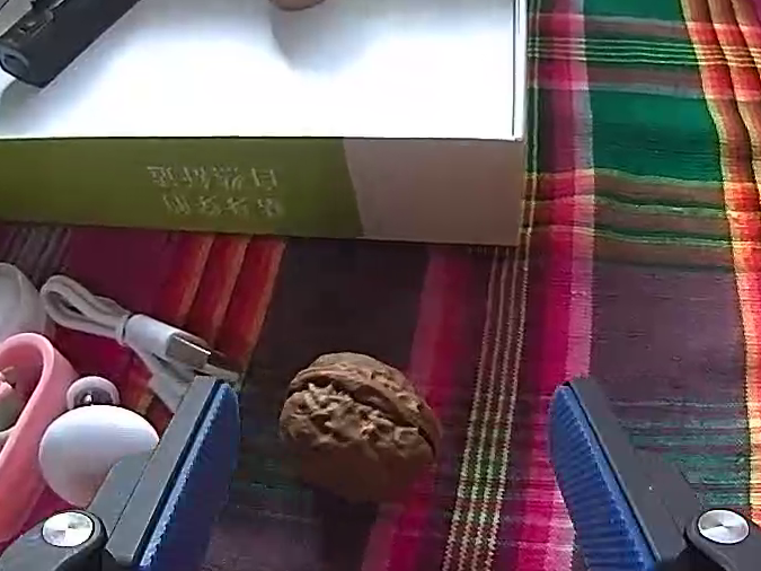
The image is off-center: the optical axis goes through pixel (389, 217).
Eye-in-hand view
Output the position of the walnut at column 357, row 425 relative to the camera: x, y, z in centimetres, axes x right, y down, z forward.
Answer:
(-0.5, 3.7, 11.9)
